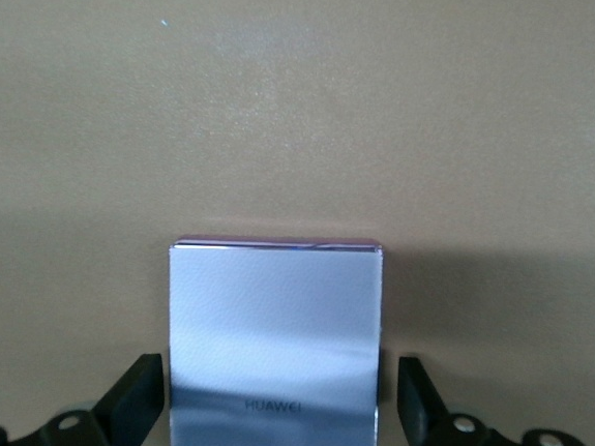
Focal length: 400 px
Between the spot at pixel (303,162) and the phone at (275,352), what's the distance?
1: 13.4 centimetres
2: 26.0 centimetres
3: 50.2 centimetres
4: 7.0 centimetres
4
What's the distance to the phone at (275,352) from the camera position?
1: 14.1 centimetres
2: 27.6 centimetres
1
How far back from the lens is the spot at pixel (303,162)?
1: 29.4 centimetres
2: 15.1 centimetres
2
Could you work out the distance between the spot at pixel (537,109) and the spot at pixel (97,165)?
1: 4.2 centimetres
2: 8.4 centimetres
3: 16.8 centimetres
3
Range to the spot at pixel (380,50)?
1: 3.9 centimetres
2: 9.4 centimetres
3: 14.6 centimetres
4: 6.0 centimetres
3
What is the depth value of the spot at pixel (494,212)?
1: 20.7 centimetres
2: 14.5 centimetres
3: 29.5 centimetres
4: 10.2 centimetres
2
